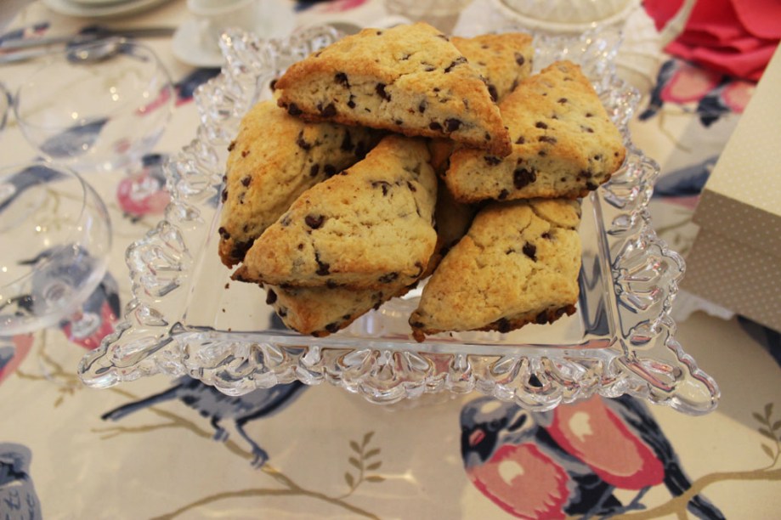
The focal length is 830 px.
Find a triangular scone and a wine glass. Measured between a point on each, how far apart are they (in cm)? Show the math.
Triangular scone: pixel (396, 87), depth ≈ 36.9 cm
Wine glass: pixel (97, 106), depth ≈ 57.7 cm
Difference in the image plane ≈ 21.0 cm
Depth difference = 57.7 − 36.9 = 20.8 cm
Straight-line distance = √(difference in the image plane² + depth difference²) = √(21.0² + 20.8²) = 29.6 cm
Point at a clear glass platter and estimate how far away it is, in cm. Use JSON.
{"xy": [380, 342], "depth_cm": 35.9}
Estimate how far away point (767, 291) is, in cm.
42.8
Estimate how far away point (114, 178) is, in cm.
54.0
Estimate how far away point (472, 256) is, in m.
0.37
